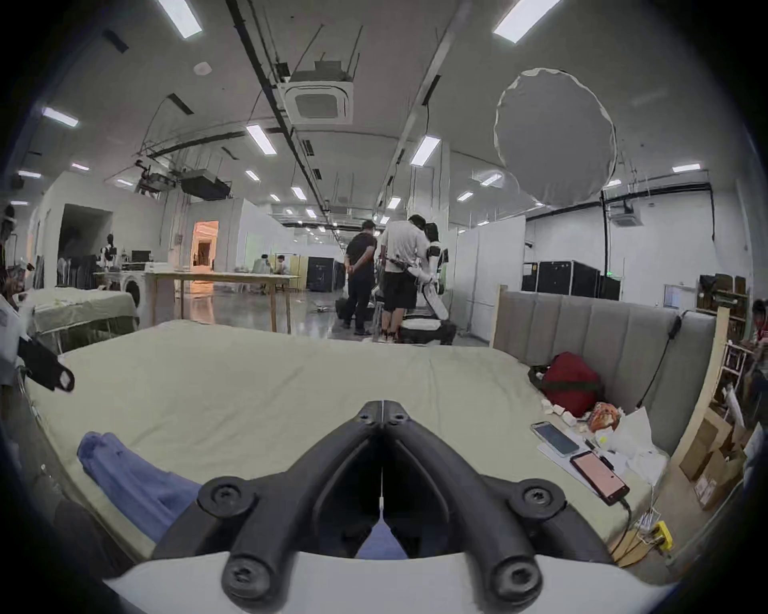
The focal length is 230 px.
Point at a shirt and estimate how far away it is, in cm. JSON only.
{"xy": [406, 244], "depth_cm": 259.7}
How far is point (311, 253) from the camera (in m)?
7.738
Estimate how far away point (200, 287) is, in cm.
588.8
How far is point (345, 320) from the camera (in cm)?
346.1
